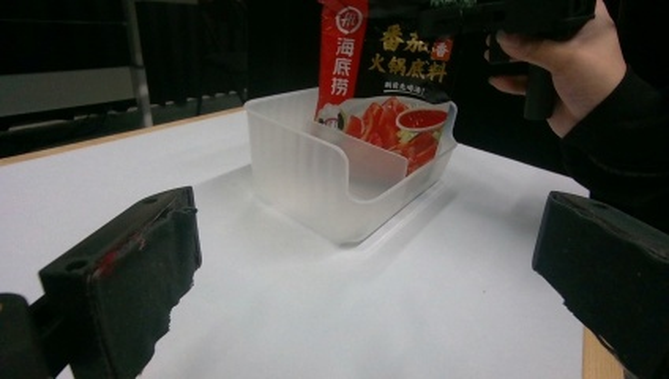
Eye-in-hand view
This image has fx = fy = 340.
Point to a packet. (x=387, y=87)
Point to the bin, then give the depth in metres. (x=347, y=177), 0.253 metres
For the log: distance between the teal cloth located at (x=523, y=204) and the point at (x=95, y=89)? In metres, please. Not visible.
